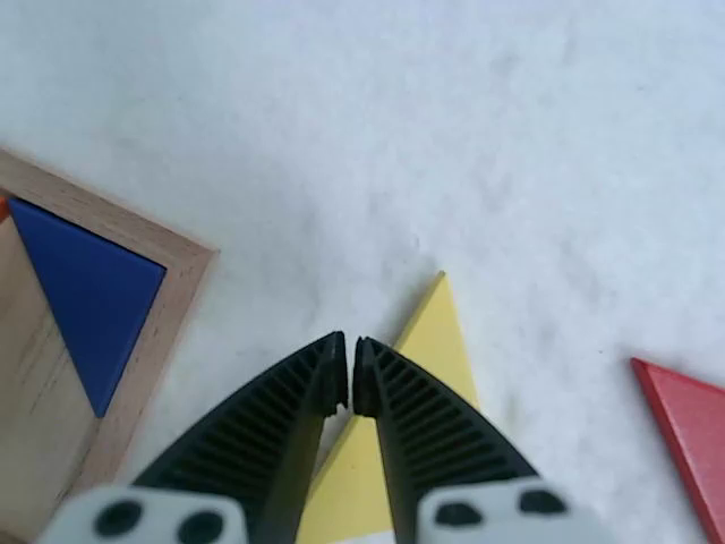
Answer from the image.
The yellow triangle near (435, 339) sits 15 cm from the camera.
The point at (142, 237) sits 15 cm from the camera.
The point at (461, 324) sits 15 cm from the camera.
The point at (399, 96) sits 14 cm from the camera.
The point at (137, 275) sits 15 cm from the camera.
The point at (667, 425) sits 14 cm from the camera.
